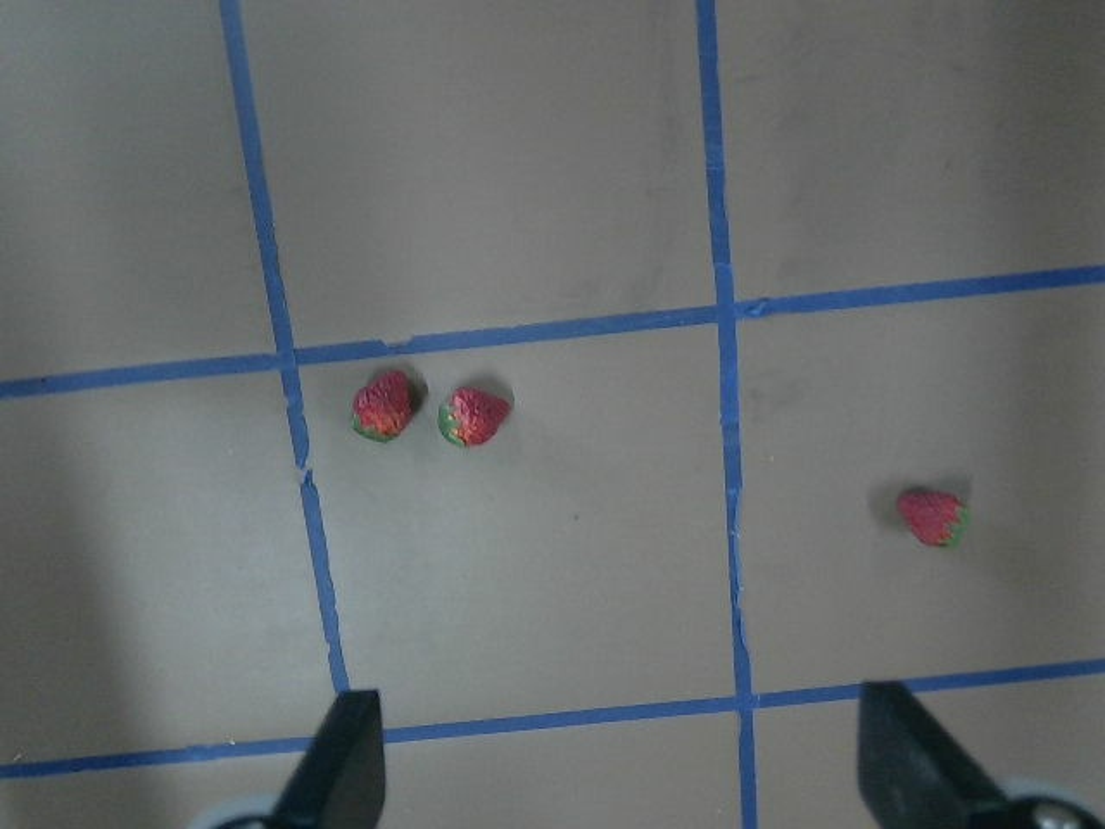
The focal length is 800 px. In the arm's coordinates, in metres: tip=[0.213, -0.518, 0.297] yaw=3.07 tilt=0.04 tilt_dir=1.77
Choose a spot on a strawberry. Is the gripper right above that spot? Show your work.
Strawberry: at (938, 517)
Where the gripper would land: (575, 442)
Gap right in the picture ~ 0.198 m
Gap up in the picture ~ -0.043 m
Picture right, in the arm's axes = (cos(yaw), sin(yaw)) = (cos(3.07), sin(3.07)) = (-0.997, 0.072)
Picture up, in the arm's axes = (-sin(yaw), cos(yaw)) = (-0.072, -0.997)
Move = gap right * picture right + gap up * picture up = 0.198 * (-0.997, 0.072) + (-0.043) * (-0.072, -0.997) = (-0.194, 0.057) m
Goal = tip + move = (0.213, -0.518) + (-0.194, 0.057) = (0.019, -0.461) m
Distance to move = sqrt((-0.194)**2 + 0.057**2) = 0.202 m
Lined up (within 0.02 m)? 0.202 >= 0.02, so no
